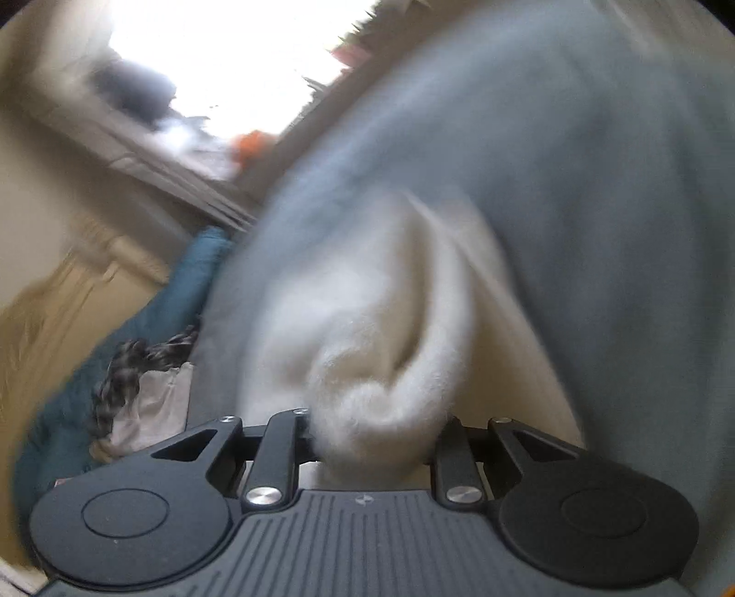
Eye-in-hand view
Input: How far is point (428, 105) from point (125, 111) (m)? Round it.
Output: Around 2.2 metres, point to point.
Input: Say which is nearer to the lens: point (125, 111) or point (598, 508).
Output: point (598, 508)
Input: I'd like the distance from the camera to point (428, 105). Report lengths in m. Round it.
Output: It's 0.6 metres away.
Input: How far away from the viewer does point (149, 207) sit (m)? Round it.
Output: Approximately 1.6 metres.
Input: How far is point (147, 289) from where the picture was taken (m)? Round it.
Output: 1.5 metres.
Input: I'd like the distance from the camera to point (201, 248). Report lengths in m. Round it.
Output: Its depth is about 1.3 metres.
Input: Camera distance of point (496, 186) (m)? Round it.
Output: It's 0.3 metres away.
